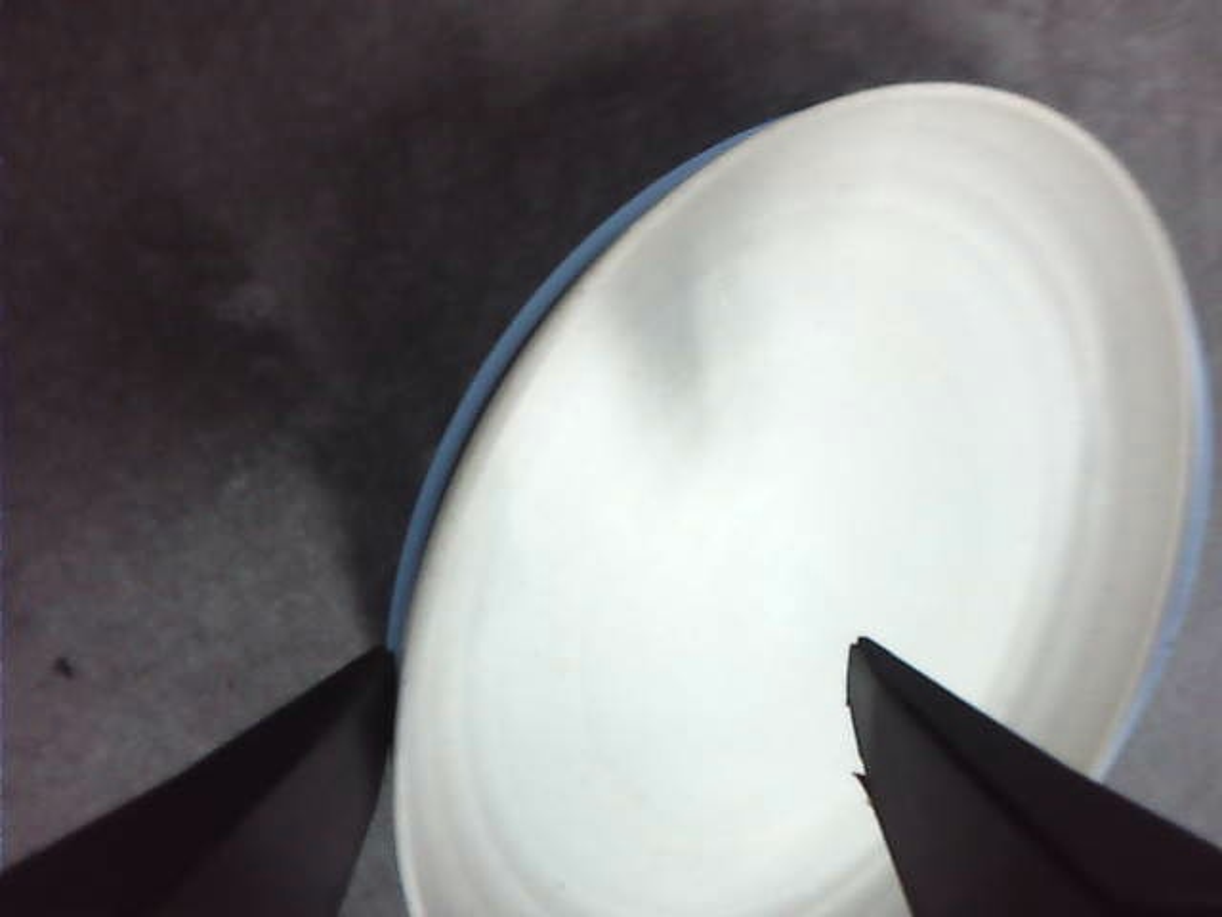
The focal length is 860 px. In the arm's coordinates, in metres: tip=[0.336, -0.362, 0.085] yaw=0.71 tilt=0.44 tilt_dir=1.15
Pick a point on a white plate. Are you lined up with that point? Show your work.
White plate: pixel (871, 390)
Spot straight below the gripper: (545, 585)
Gap right in the picture: about 0.077 m
Gap up in the picture: about 0.033 m
Picture right, in the arm's axes = (cos(yaw), sin(yaw)) = (cos(0.71), sin(0.71)) = (0.758, 0.652)
Picture up, in the arm's axes = (-sin(yaw), cos(yaw)) = (-0.652, 0.758)
Move = gap right * picture right + gap up * picture up = 0.077 * (0.758, 0.652) + 0.033 * (-0.652, 0.758) = (0.037, 0.075) m
Goal = tip + move = (0.336, -0.362) + (0.037, 0.075) = (0.373, -0.287) m
Length of the move = sqrt(0.037^2 + 0.075^2) = 0.084 m
Lined up (within 0.02 m)? 0.084 >= 0.02, so no
